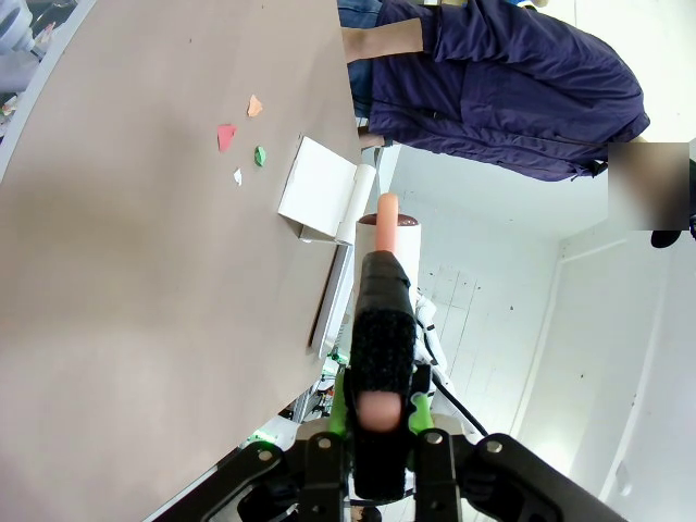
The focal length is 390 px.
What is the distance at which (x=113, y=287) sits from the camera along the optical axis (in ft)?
0.679

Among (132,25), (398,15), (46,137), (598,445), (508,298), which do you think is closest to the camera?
(46,137)

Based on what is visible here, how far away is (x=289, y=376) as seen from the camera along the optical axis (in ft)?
2.584

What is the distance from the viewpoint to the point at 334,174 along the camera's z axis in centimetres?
49.0

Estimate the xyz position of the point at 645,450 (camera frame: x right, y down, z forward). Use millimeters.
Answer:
(1669, 1030, 1582)

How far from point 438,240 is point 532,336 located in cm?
136.8

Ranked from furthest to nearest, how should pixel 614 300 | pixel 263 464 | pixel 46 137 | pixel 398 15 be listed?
pixel 614 300, pixel 398 15, pixel 46 137, pixel 263 464

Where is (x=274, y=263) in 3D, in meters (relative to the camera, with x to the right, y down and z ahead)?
(-0.094, -0.004, 0.505)

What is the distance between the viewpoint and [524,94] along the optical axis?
0.676 meters

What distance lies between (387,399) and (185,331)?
251 mm

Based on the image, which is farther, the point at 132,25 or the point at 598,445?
the point at 598,445

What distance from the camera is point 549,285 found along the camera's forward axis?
3.648 metres

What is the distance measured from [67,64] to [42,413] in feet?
0.579

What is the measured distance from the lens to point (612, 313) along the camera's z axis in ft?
7.975

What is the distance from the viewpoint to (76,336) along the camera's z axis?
181mm

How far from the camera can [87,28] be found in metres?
0.126

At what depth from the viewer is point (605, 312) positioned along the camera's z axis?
2.550m

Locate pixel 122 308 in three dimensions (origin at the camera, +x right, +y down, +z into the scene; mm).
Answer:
(-141, 26, 220)

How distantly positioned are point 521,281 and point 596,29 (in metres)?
2.484

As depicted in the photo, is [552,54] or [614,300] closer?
[552,54]

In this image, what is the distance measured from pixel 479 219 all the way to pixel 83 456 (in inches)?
158.41

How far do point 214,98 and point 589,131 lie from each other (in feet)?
2.516
